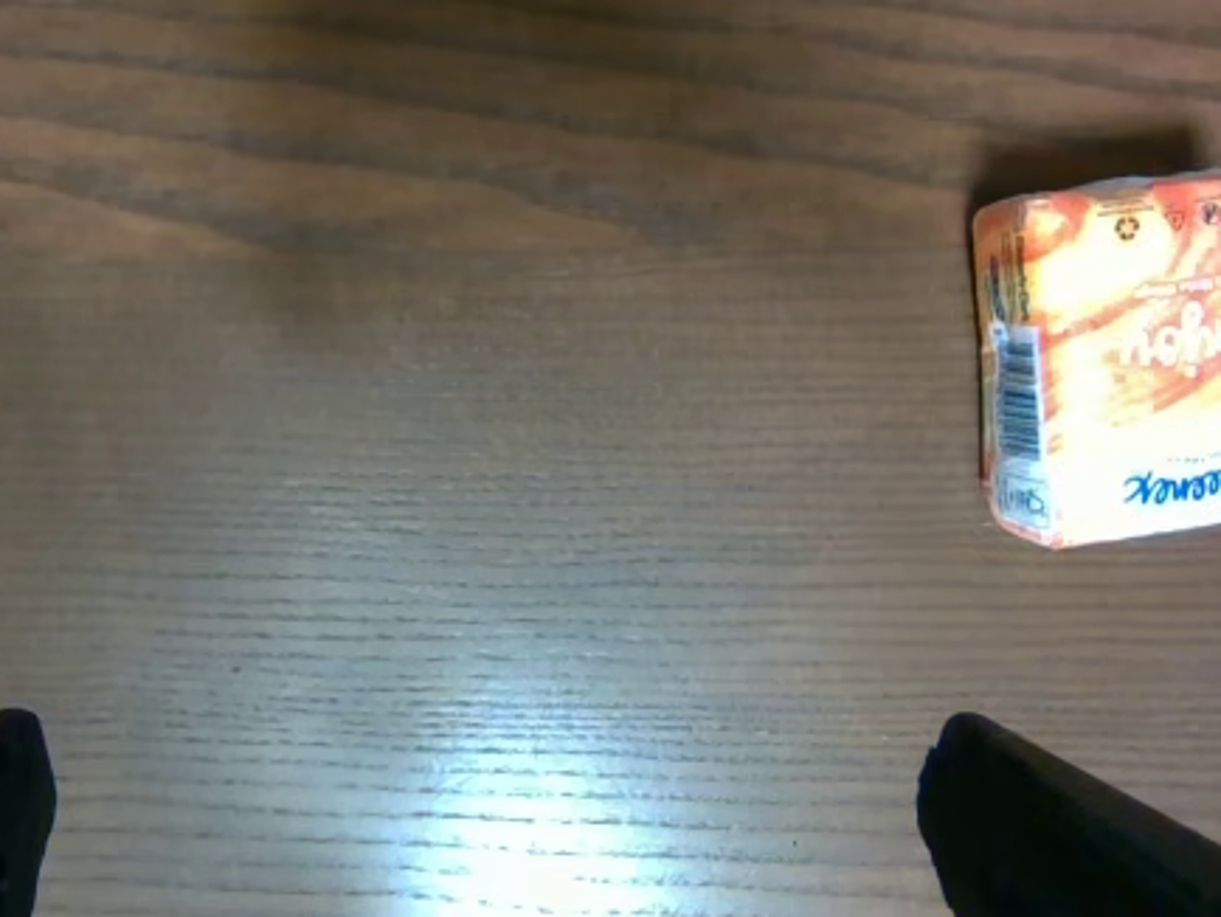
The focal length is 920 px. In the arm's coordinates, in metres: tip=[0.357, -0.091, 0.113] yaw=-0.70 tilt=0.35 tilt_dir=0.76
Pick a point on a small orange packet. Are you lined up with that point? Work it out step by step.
Small orange packet: pixel (1132, 265)
Going straight down, the gripper lands at: (462, 530)
Gap right in the image ≈ 0.134 m
Gap up in the image ≈ 0.061 m
Image right, in the arm's axes = (cos(yaw), sin(yaw)) = (cos(-0.70), sin(-0.70)) = (0.765, -0.644)
Image up, in the arm's axes = (-sin(yaw), cos(yaw)) = (0.644, 0.765)
Move = gap right × image right + gap up × image up = 0.134 × (0.765, -0.644) + 0.061 × (0.644, 0.765) = (0.142, -0.040) m
New position = tip + move = (0.357, -0.091) + (0.142, -0.040) = (0.499, -0.131) m
Length of the move = √(0.142² + (-0.040)²) = 0.148 m
Lined up (within 0.02 m)? 0.148 ≥ 0.02, so no
